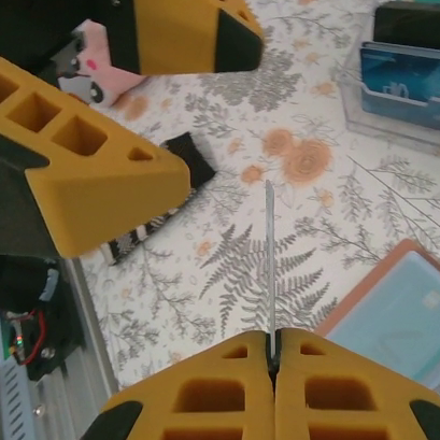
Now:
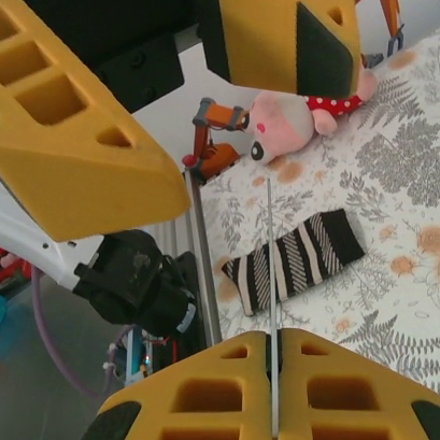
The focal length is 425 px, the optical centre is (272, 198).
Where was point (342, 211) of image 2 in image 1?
[187, 135]
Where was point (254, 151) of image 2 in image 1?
[93, 93]
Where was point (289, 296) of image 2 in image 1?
[149, 233]
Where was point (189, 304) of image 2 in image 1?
[50, 270]
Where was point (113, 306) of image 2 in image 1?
out of view
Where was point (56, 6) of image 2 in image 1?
moved
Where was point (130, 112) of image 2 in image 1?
moved
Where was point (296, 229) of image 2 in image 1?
hidden
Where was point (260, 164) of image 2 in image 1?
[105, 106]
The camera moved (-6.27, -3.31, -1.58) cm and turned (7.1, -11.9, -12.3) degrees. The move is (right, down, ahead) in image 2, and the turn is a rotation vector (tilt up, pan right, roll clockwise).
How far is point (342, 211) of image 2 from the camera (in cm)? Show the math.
Same point in image 1: (187, 135)
Lens distortion: small
With the camera's turn undone = (187, 135) rotated by (-7.1, 11.9, 12.3) degrees = (286, 182)
Shift in x = 286 - 342 = -56 px
Pixels from centre = 286 - 272 = 14 px
Depth = (focal length * move right - pixels from centre * move ahead) / shift = (425 * (-6.27) - 14 * (-1.58)) / (-56) = (-2664.75 - (-22.12)) / (-56) = -2642.63 / (-56) = 47.2 cm
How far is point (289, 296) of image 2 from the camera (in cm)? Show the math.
Same point in image 1: (149, 233)
Lens distortion: small
With the camera's turn undone = (149, 233) rotated by (-7.1, 11.9, 12.3) degrees = (229, 267)
Shift in x = 229 - 289 = -60 px
Pixels from centre = 229 - 272 = -43 px
Depth = (focal length * move right - pixels from centre * move ahead) / shift = (425 * (-6.27) - (-43) * (-1.58)) / (-60) = (-2664.75 - 67.94) / (-60) = -2732.69 / (-60) = 45.5 cm
